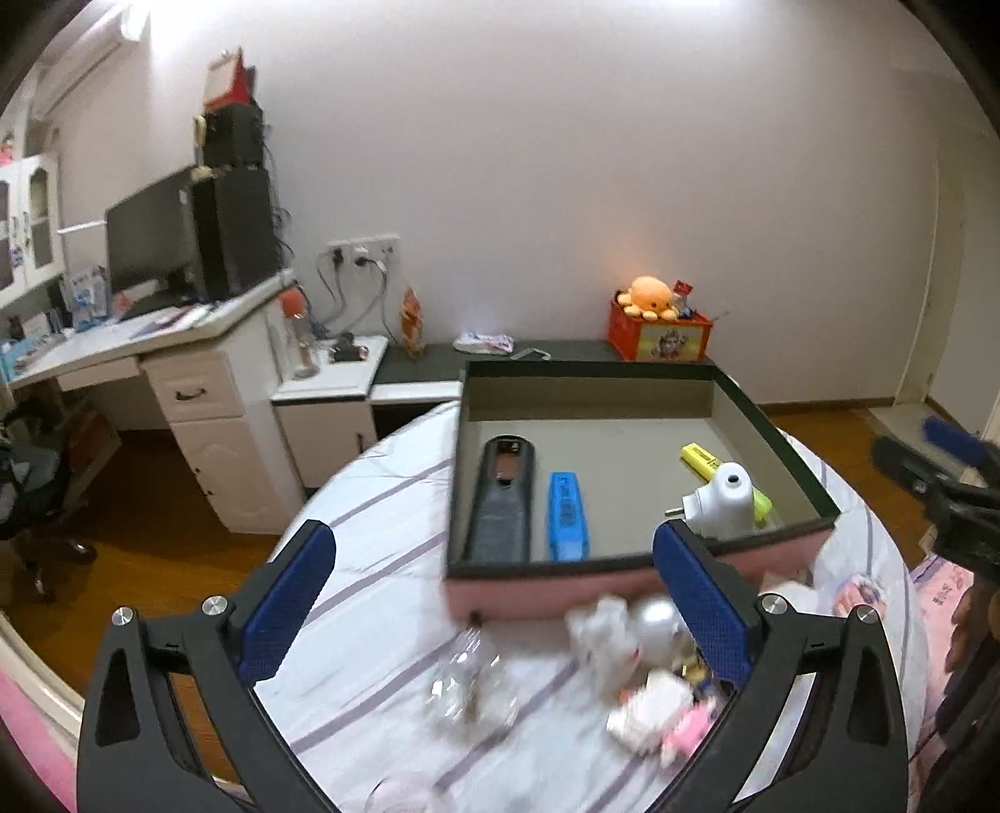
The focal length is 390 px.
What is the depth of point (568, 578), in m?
0.183
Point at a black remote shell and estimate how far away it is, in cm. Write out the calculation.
Position in the image: (504, 501)
Opposite edges: (472, 499), (531, 503)
Size in the image = √((531 − 472)² + (503 − 499)²) = 59 px
Actual size ≈ 4.2 cm
Distance from the camera = focal length × actual size ÷ size in the image = 390 × 4.2 ÷ 59 = 27.8 cm
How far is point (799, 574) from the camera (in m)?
0.203
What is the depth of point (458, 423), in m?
0.285
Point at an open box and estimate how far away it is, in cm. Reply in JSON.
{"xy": [588, 368], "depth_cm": 37.0}
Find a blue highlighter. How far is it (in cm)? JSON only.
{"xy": [567, 516], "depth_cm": 25.4}
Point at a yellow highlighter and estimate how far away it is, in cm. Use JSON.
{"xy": [704, 457], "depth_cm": 30.4}
